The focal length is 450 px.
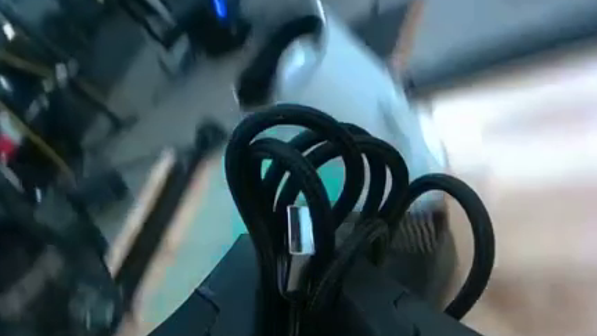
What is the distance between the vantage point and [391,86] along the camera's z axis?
0.390 meters

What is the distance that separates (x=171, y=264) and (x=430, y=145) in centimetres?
43.1

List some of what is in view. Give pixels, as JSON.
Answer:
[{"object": "black cable", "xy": [345, 234]}]

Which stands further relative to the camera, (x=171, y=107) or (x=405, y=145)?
(x=171, y=107)

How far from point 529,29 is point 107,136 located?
398.6 cm

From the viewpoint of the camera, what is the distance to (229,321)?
0.209 feet

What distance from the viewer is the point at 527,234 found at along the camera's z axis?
1.169ft

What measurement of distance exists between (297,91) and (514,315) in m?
0.220

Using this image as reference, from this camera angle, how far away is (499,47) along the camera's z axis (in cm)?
177.1

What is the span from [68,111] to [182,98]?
133.7 cm

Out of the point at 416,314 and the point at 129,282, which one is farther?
the point at 129,282

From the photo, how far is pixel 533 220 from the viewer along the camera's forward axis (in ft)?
1.182

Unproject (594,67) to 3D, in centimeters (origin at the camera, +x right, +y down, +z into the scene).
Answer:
(25.1, -8.6, 41.1)

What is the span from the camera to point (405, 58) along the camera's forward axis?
2117 millimetres

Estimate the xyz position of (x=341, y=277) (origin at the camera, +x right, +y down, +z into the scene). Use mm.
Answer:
(8, 20, 84)

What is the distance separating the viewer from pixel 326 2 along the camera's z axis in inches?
120.87

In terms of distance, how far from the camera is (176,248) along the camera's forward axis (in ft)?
2.257
